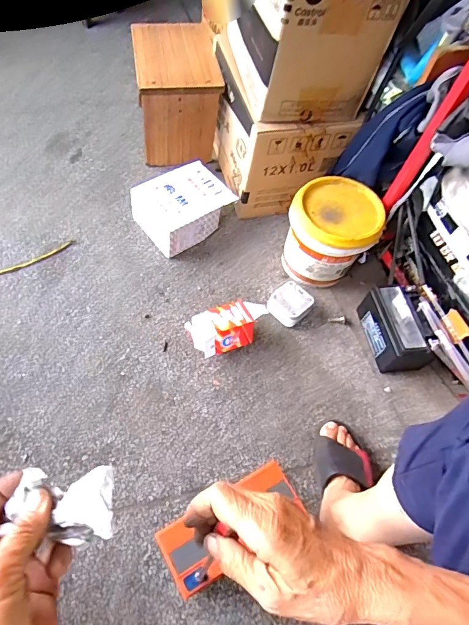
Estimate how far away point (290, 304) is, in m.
0.805
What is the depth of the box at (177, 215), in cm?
93.5
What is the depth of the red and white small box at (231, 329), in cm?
78.7
